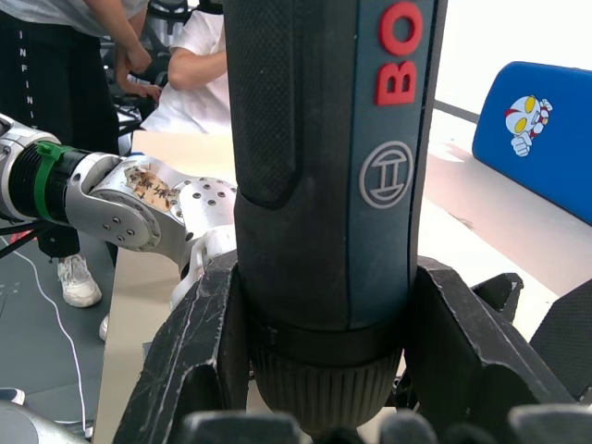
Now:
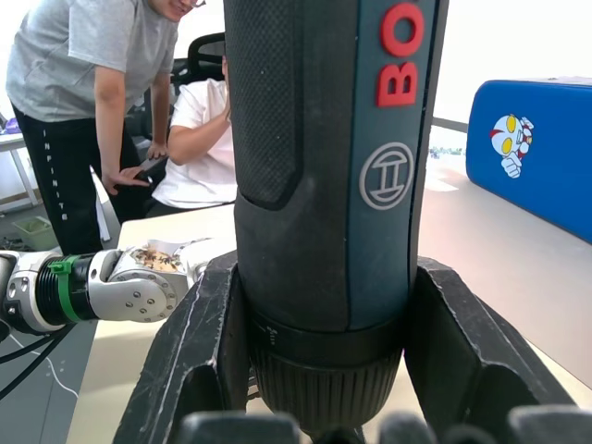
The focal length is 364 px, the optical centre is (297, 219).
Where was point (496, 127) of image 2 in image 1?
[513, 106]
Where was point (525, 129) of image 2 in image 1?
[543, 110]
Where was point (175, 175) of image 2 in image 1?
[169, 108]
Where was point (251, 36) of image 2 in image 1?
on the gripper
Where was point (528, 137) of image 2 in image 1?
[545, 118]
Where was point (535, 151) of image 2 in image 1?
[549, 132]
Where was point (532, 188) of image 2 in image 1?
[537, 167]
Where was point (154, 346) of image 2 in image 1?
on the gripper
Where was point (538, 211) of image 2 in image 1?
[539, 189]
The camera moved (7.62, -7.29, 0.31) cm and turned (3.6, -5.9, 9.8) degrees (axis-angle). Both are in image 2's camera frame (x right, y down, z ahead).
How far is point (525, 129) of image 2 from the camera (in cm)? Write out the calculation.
In image 1: (543, 110)
Lens distortion: small
Corrected for the turn = (543, 110) rotated by (-3.6, 5.9, -9.8) degrees = (573, 82)
Parallax in x = 573 - 525 = 48 px
Pixels from centre = 573 - 297 = 276 px
Depth = (focal length × move right - pixels from centre × move ahead) / parallax = (364 × 7.62 - 276 × 0.31) / 48 = (2773.68 - 85.56) / 48 = 2688.12 / 48 = 56.0 cm
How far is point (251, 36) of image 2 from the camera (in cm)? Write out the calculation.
In image 1: it moves with the camera, so can't triangulate
Depth by eye ≈ 5.7 cm
